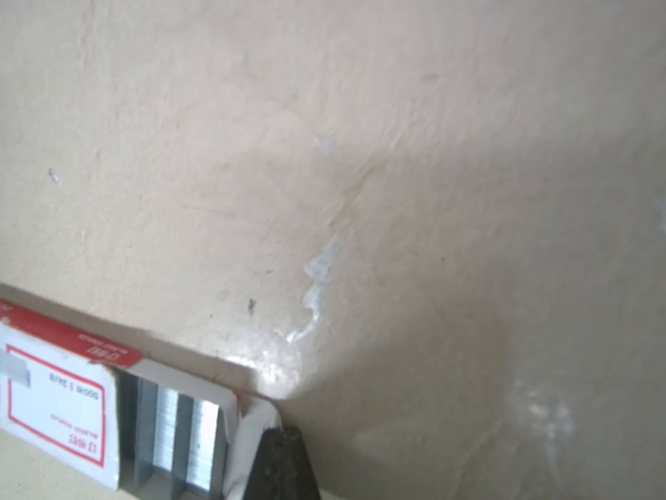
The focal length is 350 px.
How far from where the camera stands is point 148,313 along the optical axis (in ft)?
0.33

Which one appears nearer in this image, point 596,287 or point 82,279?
point 596,287

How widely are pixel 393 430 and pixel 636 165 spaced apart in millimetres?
72

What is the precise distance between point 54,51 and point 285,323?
0.333ft

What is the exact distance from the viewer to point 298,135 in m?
0.08

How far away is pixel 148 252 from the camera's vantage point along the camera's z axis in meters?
0.10

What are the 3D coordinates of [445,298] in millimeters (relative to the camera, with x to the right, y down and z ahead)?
(24, 10, 84)

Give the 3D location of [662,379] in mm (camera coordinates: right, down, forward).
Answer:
(63, 24, 79)

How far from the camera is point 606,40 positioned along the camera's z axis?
0.07 m

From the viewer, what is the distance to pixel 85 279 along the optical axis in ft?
0.34

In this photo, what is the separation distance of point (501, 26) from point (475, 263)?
4.4 cm

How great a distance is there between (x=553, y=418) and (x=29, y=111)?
0.16 m

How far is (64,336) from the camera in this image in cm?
10.1

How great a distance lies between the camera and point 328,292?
0.09 metres

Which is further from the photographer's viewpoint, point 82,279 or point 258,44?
point 82,279

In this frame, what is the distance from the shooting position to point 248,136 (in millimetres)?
86
